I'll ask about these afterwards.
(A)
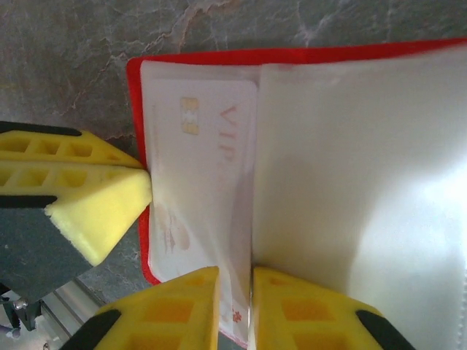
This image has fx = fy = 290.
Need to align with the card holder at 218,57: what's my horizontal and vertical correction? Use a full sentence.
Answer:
The horizontal and vertical correction to target the card holder at 218,57 is 0.006 m to the left and 0.066 m up.
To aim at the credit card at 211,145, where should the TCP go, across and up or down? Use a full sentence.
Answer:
For a straight-on approach to the credit card at 211,145, shift the end effector 0.009 m to the left and 0.039 m up.
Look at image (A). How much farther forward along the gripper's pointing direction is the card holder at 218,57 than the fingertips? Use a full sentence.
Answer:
The approach-axis offset between the TCP and the card holder at 218,57 is 0.032 m.
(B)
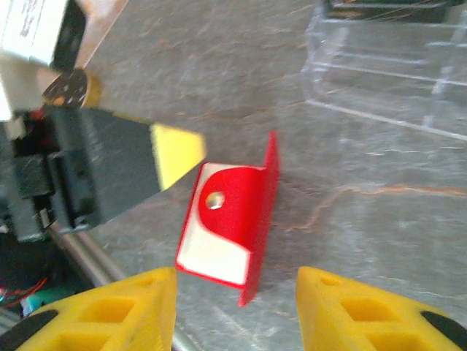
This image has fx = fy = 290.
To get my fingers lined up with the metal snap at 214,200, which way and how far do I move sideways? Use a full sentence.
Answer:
The horizontal offset in the image from the tool tip to the metal snap at 214,200 is 0.016 m to the left.
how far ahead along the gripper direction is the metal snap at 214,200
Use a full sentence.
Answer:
The remaining forward travel before the fingers are even with the metal snap at 214,200 is 0.100 m.
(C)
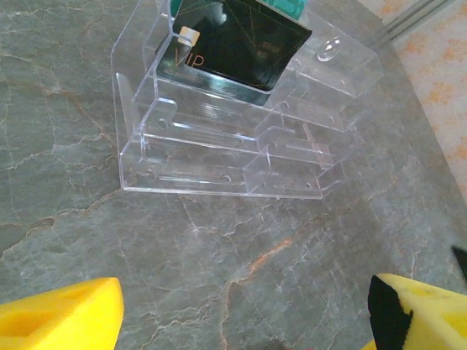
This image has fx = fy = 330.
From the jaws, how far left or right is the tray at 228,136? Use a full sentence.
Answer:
Relative to the jaws, the side-to-side position of the tray at 228,136 is 0.013 m to the left.
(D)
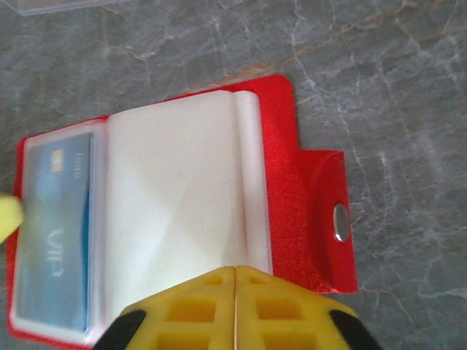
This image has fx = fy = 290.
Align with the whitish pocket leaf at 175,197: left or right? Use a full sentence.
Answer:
The side of the gripper that the whitish pocket leaf at 175,197 is on is the left.
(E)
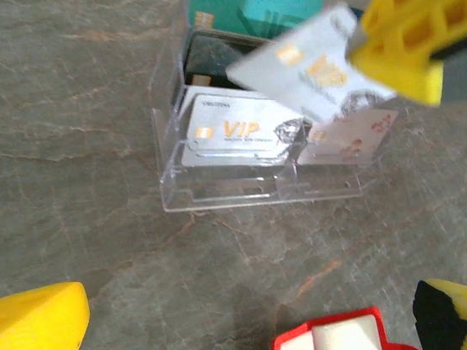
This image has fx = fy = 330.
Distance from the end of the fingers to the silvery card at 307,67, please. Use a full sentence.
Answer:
The distance separating the silvery card at 307,67 from the fingertips is 0.099 m.
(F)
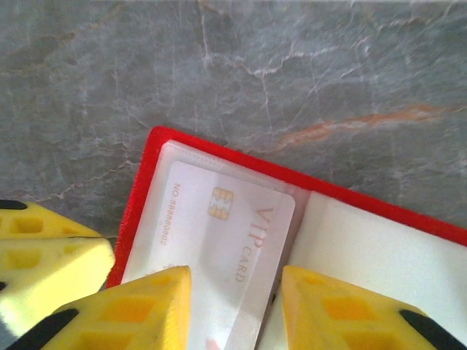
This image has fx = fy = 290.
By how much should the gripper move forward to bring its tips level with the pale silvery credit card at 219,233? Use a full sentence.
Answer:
Depth-wise, along the approach, the pale silvery credit card at 219,233 lies in front of the fingers by 0.020 m.
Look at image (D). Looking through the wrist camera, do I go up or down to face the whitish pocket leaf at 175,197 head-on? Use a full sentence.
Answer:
To aim directly at the whitish pocket leaf at 175,197, the end effector must shift, in its own camera frame, up.
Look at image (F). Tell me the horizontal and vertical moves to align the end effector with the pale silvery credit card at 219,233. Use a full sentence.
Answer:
For a straight-on approach to the pale silvery credit card at 219,233, shift the end effector 0.007 m to the left and 0.003 m up.
